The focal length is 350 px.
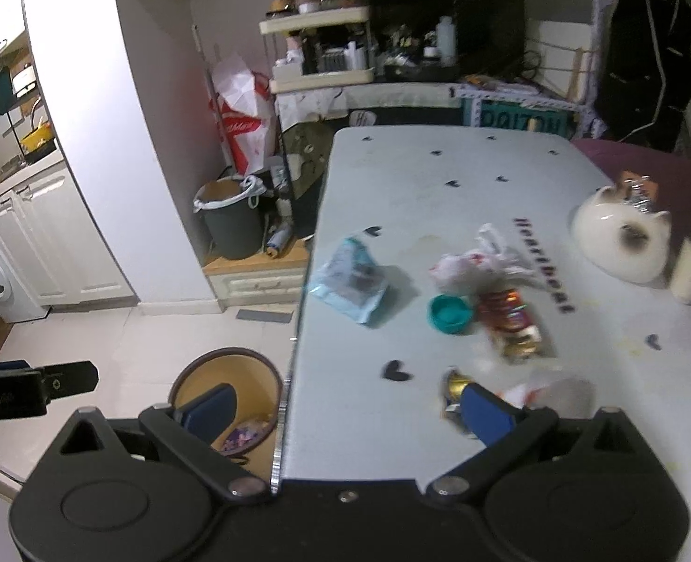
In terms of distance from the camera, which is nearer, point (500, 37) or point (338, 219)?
point (338, 219)

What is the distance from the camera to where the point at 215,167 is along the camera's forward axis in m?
1.441

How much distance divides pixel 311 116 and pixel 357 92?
0.551ft

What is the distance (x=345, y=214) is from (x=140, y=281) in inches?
48.35

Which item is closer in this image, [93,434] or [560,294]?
[93,434]

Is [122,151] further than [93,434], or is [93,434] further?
[122,151]

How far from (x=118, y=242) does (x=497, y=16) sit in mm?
1812

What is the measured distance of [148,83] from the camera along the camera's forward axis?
34.77 inches

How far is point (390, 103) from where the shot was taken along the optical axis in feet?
3.246

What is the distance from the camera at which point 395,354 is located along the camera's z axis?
374 millimetres

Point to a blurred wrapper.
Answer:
(454,388)

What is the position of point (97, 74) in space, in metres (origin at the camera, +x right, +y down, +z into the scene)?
(-0.797, -0.677, 0.760)

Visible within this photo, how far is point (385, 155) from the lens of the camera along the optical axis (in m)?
0.764

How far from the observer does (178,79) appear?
1063 millimetres

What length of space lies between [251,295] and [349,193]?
0.925m

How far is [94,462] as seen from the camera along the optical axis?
0.166ft

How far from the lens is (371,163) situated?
740 millimetres

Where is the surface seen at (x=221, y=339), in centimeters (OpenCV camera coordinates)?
(-51.7, 23.6, 137.7)
